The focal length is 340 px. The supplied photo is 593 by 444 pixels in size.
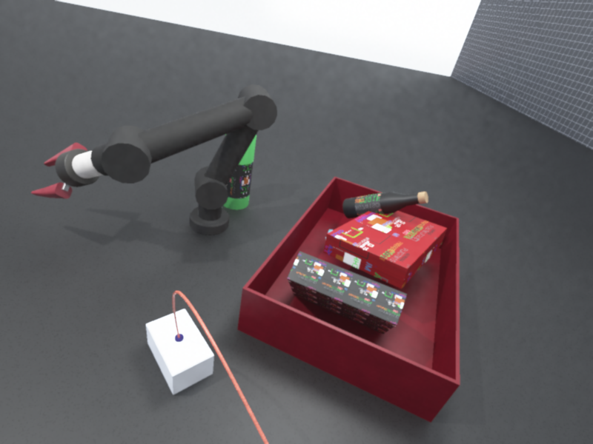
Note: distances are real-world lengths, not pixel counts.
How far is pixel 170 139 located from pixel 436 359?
70.0 centimetres

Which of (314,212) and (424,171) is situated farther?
(424,171)

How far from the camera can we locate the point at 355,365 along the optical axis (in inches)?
24.62

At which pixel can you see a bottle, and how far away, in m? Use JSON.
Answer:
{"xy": [382, 203], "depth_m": 0.934}

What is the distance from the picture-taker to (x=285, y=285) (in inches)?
33.02

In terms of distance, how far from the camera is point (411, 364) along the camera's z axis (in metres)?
0.573

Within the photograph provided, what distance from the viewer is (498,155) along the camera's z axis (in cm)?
207.4

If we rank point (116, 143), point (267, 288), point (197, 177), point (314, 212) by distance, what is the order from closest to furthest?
point (116, 143) → point (267, 288) → point (197, 177) → point (314, 212)

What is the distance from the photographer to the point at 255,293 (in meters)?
0.641

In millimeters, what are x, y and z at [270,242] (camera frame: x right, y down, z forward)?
(-74, 58, 974)

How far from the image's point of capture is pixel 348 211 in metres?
0.998

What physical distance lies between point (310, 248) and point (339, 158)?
2.382ft

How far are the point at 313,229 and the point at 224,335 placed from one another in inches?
18.42

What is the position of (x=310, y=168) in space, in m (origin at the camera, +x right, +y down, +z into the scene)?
(0.061, -0.225, 1.442)

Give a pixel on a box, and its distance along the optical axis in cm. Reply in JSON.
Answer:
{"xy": [385, 245], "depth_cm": 78.3}

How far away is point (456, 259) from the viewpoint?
2.803 ft

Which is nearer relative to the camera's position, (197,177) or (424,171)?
(197,177)

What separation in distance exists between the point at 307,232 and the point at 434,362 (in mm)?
465

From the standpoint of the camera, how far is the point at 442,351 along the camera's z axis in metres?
0.682
